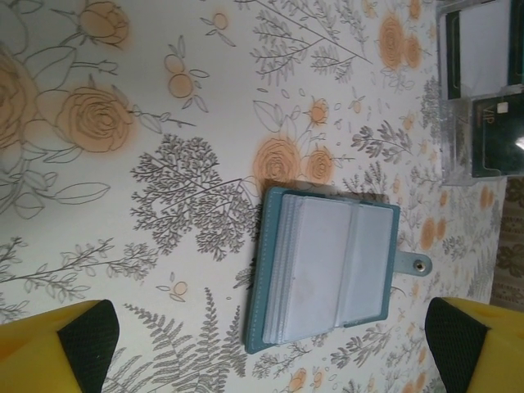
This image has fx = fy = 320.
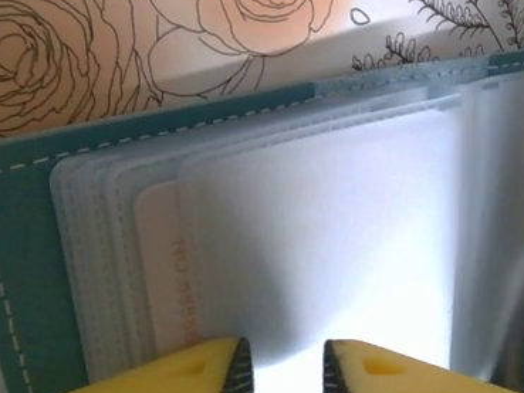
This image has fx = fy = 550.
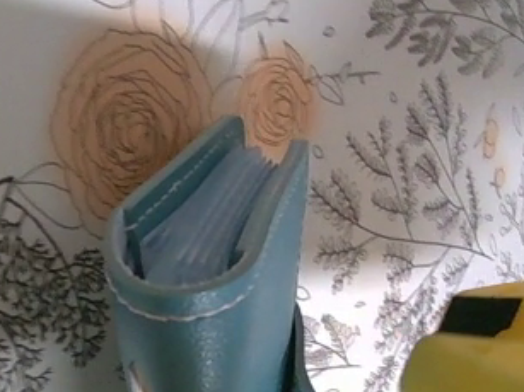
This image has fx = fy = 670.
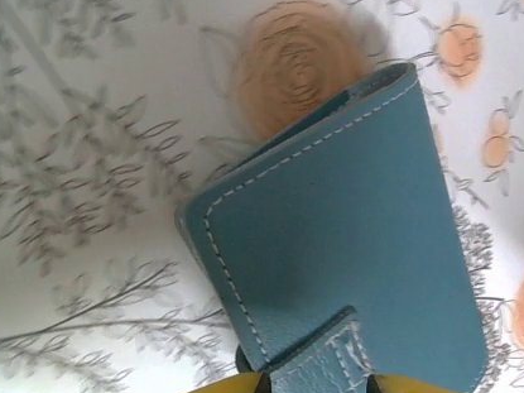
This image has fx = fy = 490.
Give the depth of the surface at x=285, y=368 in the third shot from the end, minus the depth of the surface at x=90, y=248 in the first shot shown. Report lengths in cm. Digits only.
-3.2
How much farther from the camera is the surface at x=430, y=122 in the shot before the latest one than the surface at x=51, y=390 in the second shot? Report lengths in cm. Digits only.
13.4
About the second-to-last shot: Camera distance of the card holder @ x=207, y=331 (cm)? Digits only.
6.9
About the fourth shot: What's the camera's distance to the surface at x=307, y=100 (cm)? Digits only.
12.8
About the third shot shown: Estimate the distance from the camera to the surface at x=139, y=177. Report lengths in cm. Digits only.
13.2
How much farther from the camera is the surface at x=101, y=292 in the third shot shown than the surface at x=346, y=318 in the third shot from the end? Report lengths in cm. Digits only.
2.0
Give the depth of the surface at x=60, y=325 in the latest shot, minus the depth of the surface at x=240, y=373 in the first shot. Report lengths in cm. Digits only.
-9.0
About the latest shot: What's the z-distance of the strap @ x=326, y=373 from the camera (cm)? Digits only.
11.1
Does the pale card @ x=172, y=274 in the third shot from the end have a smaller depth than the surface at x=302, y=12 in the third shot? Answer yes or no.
Yes.
